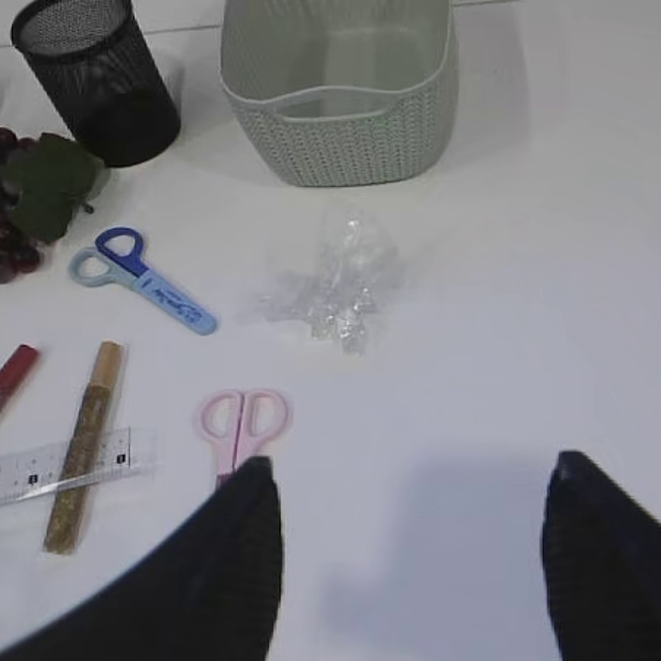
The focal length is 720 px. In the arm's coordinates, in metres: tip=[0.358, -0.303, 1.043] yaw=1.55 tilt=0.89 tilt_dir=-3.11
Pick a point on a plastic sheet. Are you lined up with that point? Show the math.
Plastic sheet: at (329, 290)
Going straight down, the gripper lands at: (437, 615)
Offset right in the image ~ -0.066 m
Offset up in the image ~ 0.205 m
Image right, in the arm's axes = (cos(yaw), sin(yaw)) = (cos(1.55), sin(1.55)) = (0.021, 1.000)
Image up, in the arm's axes = (-sin(yaw), cos(yaw)) = (-1.000, 0.021)
Move = offset right * image right + offset up * image up = -0.066 * (0.021, 1.000) + 0.205 * (-1.000, 0.021) = (-0.206, -0.062) m
Target = tip + move = (0.358, -0.303) + (-0.206, -0.062) = (0.152, -0.365) m
Length of the move = sqrt((-0.206)**2 + (-0.062)**2) = 0.215 m
Lined up (within 0.02 m)? 0.215 >= 0.02, so no
